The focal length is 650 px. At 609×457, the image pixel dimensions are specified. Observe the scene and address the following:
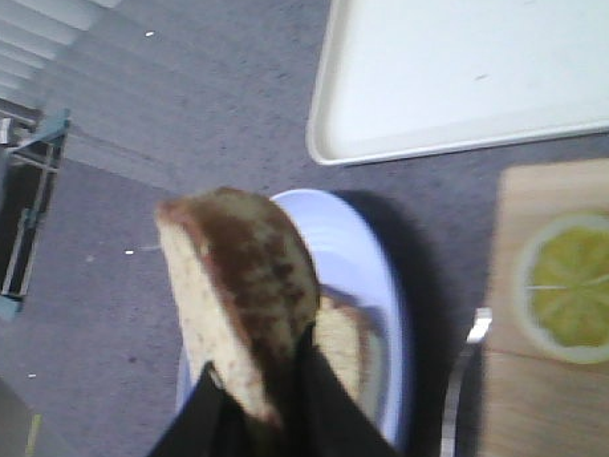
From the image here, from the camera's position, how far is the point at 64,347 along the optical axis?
75.9 cm

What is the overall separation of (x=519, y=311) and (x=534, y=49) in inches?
5.35

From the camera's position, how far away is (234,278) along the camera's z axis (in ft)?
0.325

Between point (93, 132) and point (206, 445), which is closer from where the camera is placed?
point (206, 445)

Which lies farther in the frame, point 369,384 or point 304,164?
point 304,164

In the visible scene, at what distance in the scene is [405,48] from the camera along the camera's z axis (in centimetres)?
41.2

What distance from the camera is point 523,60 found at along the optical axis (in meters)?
0.336

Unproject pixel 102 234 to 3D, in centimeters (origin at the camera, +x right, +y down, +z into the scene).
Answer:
(-24.0, 0.7, 76.2)

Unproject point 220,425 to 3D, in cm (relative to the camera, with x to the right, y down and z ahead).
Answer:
(-1.1, 2.6, 8.7)

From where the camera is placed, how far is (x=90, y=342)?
693mm

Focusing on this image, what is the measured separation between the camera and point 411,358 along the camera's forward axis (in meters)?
0.336

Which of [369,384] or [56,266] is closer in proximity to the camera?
[369,384]

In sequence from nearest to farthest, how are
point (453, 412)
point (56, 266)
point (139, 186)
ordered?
point (453, 412) → point (139, 186) → point (56, 266)

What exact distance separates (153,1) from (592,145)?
69.7 cm

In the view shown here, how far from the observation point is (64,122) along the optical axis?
105.0 centimetres

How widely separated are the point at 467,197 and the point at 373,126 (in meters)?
0.097

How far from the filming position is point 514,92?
334mm

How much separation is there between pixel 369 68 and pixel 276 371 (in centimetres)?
36.5

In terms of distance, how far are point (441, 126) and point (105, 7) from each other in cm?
80.0

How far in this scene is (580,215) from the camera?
27.0 cm

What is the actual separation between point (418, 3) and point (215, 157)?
0.776 ft

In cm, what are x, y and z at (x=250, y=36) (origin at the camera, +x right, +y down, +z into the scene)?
(-5.0, -17.4, 59.3)

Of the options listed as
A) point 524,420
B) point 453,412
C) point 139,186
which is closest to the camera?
point 524,420
